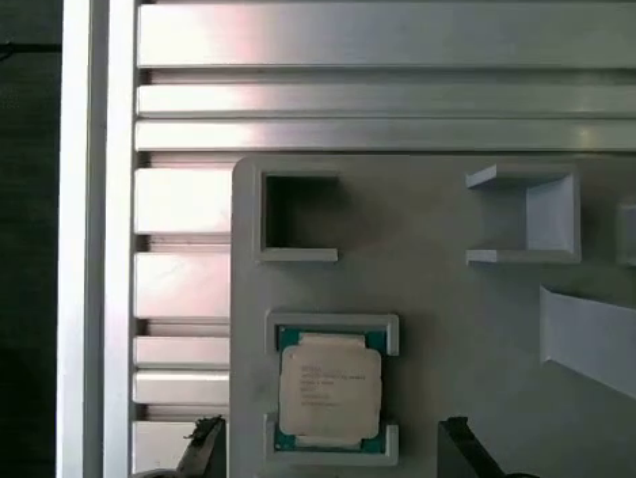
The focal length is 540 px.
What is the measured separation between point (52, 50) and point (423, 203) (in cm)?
108.8

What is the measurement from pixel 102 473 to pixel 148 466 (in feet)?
0.077

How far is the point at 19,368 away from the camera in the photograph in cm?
107.5

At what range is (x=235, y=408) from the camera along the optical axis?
9.69 inches

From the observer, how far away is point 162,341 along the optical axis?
25.4 cm

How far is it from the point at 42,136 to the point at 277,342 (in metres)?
1.046

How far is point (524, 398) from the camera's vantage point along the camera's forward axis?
0.248m

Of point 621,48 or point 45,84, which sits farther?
point 45,84

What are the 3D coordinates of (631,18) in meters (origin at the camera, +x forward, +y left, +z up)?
(0.255, -0.148, 0.104)

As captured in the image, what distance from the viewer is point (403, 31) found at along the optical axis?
254 mm

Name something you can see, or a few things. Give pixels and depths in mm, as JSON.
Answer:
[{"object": "cpu", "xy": [331, 390], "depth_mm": 232}]

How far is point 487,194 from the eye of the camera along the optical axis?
0.815 feet

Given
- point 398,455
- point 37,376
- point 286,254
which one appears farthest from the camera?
point 37,376

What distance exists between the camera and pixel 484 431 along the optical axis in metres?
0.248

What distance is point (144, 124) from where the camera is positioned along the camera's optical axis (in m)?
0.254

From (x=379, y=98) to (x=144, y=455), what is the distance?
0.202 meters

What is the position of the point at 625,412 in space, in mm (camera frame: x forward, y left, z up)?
(250, -140, -78)

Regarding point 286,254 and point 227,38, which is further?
point 227,38
